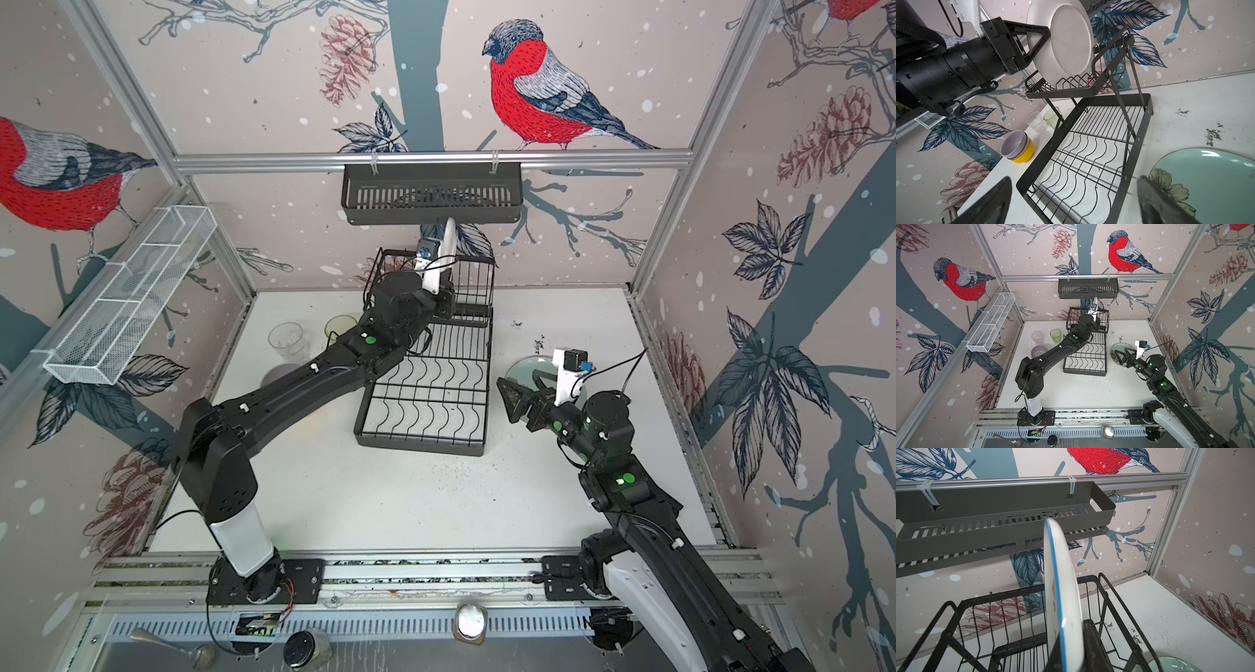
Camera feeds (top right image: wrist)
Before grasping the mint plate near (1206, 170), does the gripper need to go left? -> No
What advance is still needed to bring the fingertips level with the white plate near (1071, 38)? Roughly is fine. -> About 26 cm
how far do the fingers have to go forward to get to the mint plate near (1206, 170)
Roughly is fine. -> About 10 cm
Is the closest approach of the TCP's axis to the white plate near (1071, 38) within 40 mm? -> No
